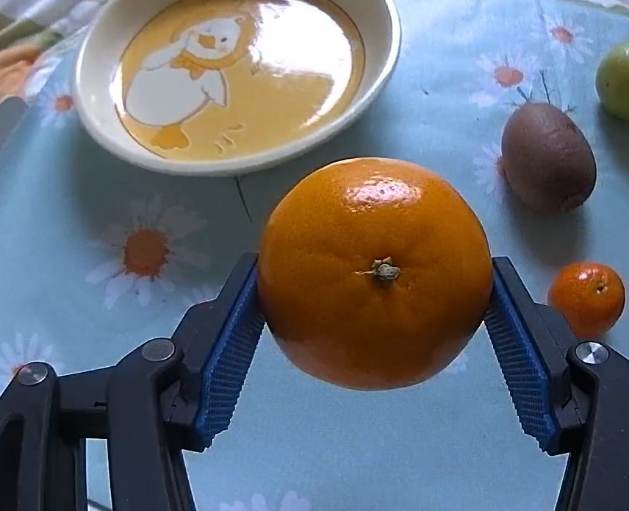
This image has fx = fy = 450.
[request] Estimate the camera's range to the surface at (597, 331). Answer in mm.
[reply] 177 millimeters
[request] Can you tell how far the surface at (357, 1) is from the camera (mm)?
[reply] 260 millimeters
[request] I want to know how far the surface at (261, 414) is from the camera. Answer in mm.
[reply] 193 millimeters
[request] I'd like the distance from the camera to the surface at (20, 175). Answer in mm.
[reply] 241 millimeters
